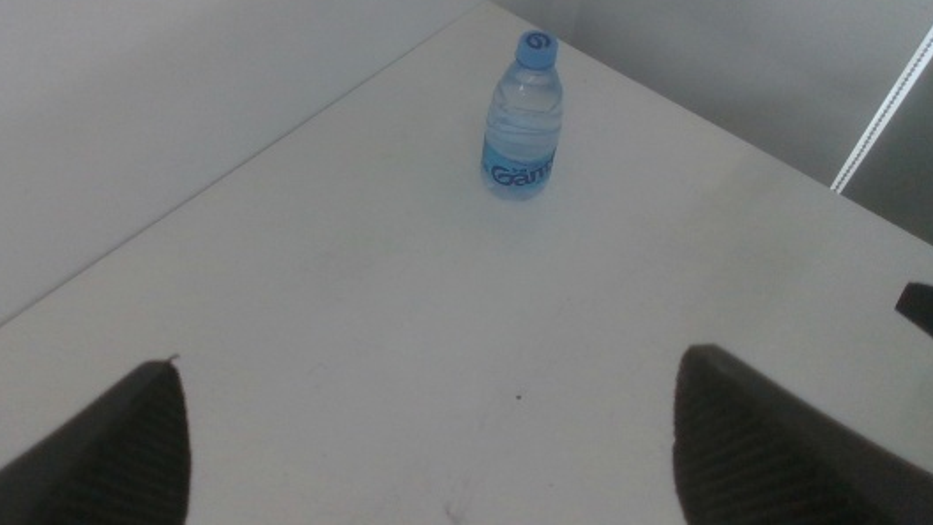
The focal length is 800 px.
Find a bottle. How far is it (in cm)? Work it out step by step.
Position in the image: (523, 119)
Endpoints: (490, 105), (563, 119)
Size in pixels = √((563 − 490)² + (119 − 105)²) = 74 px
Physical size ≈ 6.2 cm
Depth = focal length × physical size / size in pixels = 800 × 6.2 / 74 = 67.0 cm
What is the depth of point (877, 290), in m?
0.670
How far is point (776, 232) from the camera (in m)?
0.706
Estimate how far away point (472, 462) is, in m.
0.591
